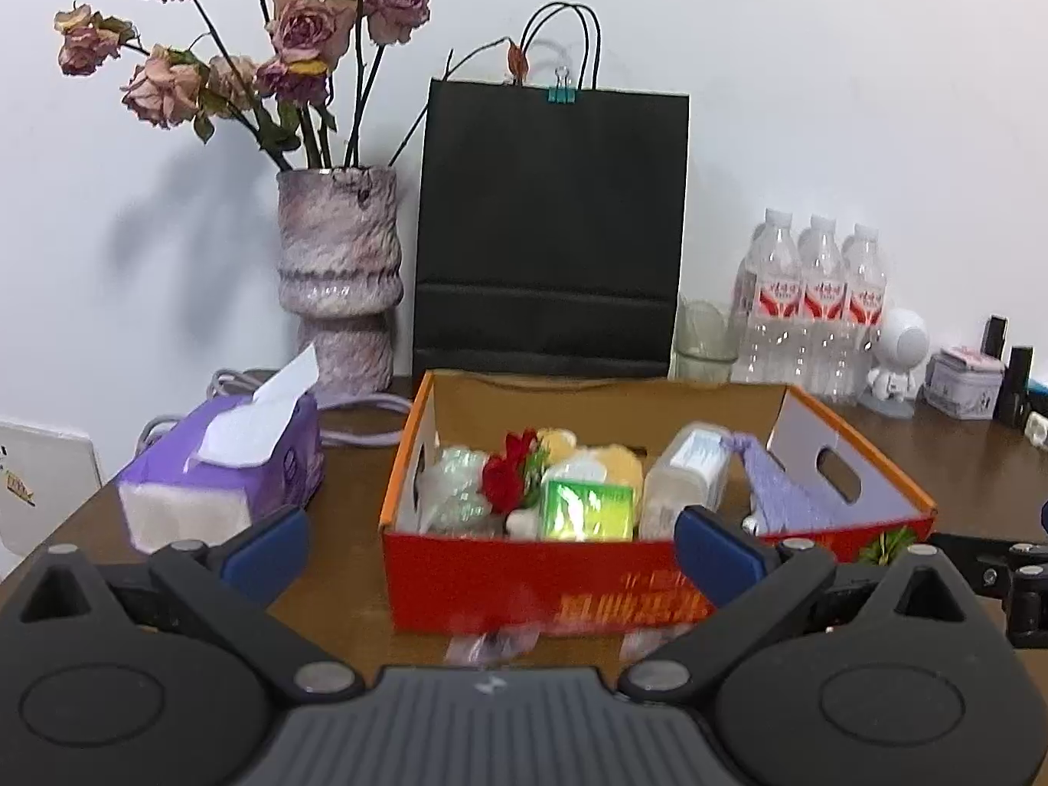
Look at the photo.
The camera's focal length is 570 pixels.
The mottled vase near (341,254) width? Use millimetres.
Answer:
approximately 122 mm
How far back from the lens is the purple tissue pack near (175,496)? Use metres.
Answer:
approximately 0.290 m
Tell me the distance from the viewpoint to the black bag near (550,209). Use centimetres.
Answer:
approximately 51.4 cm
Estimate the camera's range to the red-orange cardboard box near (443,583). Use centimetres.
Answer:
approximately 26.2 cm
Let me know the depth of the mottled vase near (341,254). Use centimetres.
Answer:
approximately 52.0 cm
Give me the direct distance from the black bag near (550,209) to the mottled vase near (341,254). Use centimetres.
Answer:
approximately 19.9 cm
